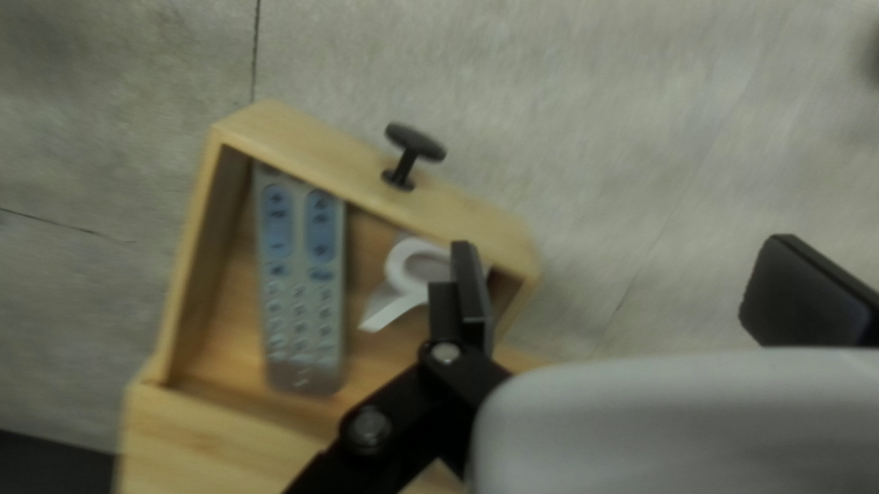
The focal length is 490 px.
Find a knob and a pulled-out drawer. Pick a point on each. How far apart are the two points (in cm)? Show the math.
Knob: pixel (415, 142), depth ≈ 22.8 cm
Pulled-out drawer: pixel (311, 154), depth ≈ 22.5 cm
Offset across the image ≈ 4.7 cm
Depth offset = 22.8 − 22.5 = 0.3 cm
Distance = √(offset across the image² + depth offset²) = √(4.7² + 0.3²) = 4.7 cm
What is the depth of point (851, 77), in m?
0.299
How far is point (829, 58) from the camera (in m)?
0.295
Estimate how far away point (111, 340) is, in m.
0.477
